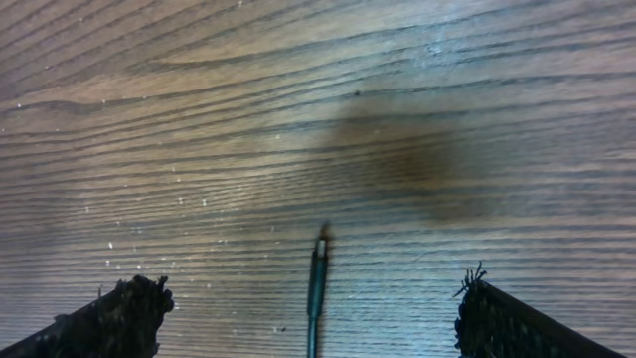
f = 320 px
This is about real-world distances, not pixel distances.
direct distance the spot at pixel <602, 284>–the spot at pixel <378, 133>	4 in.
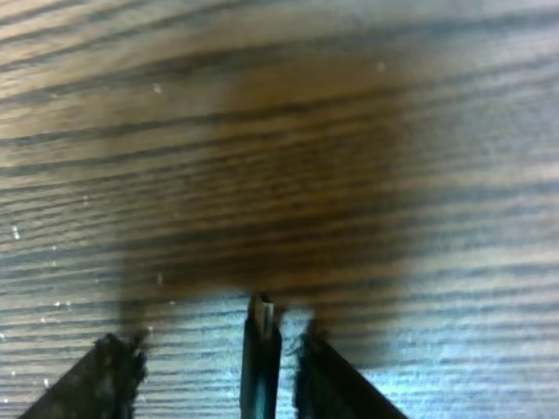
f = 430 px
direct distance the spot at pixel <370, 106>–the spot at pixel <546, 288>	2 in.
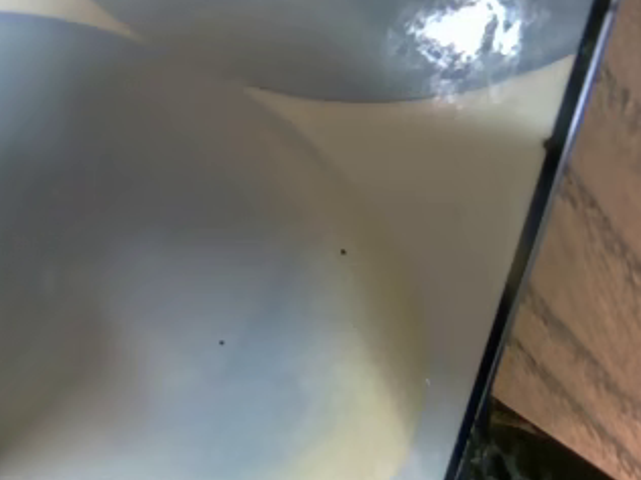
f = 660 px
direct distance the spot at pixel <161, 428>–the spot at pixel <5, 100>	2 in.
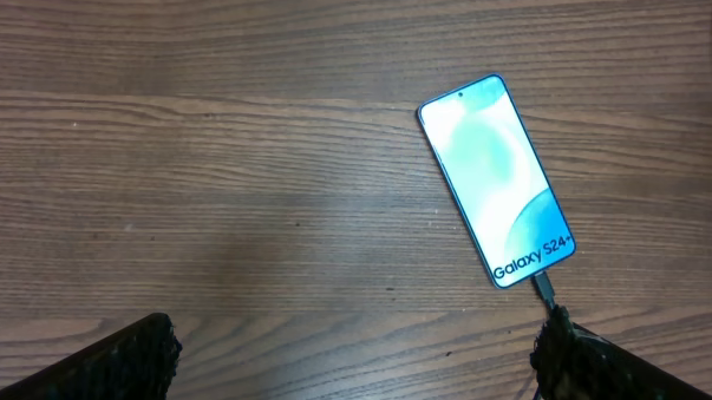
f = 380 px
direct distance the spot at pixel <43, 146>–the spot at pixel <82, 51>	3 in.
